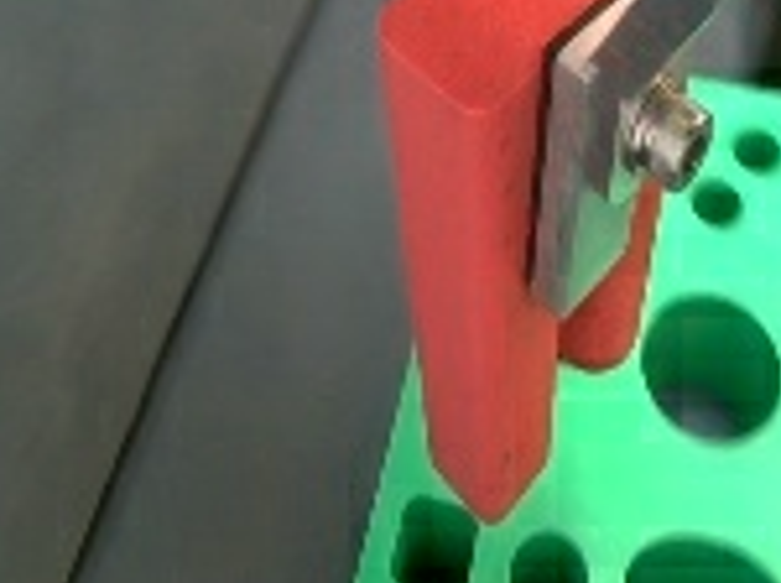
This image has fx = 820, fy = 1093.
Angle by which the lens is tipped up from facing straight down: 39 deg
